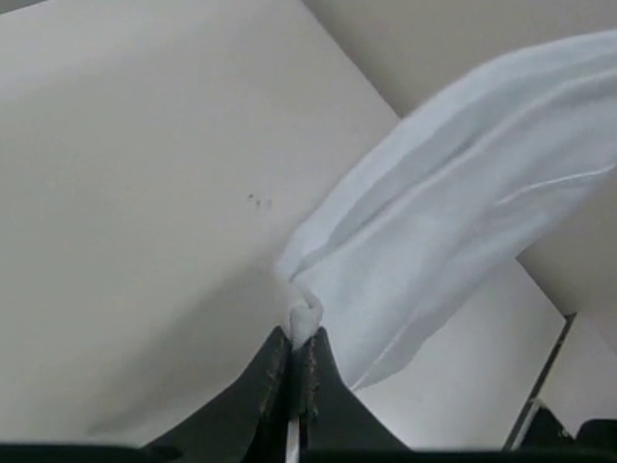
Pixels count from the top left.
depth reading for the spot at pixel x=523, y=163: 22.8 cm
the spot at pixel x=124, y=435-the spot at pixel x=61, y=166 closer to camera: The spot at pixel x=124, y=435
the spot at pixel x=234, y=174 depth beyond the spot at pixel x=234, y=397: 56.9 cm
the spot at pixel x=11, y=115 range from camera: 56.4 cm
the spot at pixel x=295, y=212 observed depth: 68.7 cm
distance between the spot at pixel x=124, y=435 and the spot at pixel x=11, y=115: 30.7 cm
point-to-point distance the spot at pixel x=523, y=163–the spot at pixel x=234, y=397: 16.8 cm
